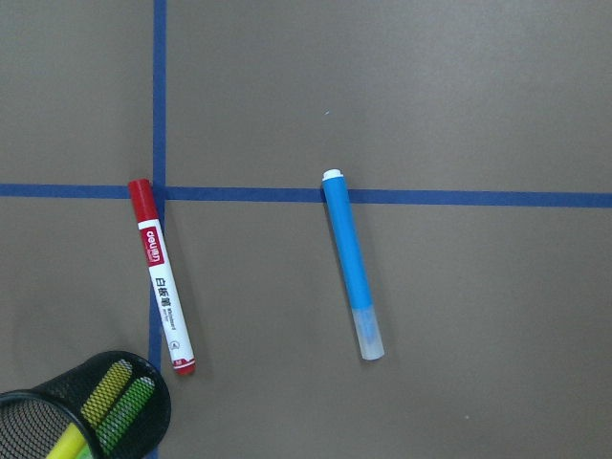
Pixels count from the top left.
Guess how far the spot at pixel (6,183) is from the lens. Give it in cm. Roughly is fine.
33 cm
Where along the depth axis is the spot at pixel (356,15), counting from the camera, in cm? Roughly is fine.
31 cm
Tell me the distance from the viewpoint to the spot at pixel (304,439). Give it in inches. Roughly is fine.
12 in
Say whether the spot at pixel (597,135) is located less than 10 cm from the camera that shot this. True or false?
False
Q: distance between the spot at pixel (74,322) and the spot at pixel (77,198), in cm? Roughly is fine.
9 cm
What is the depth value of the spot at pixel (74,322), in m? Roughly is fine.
0.33 m
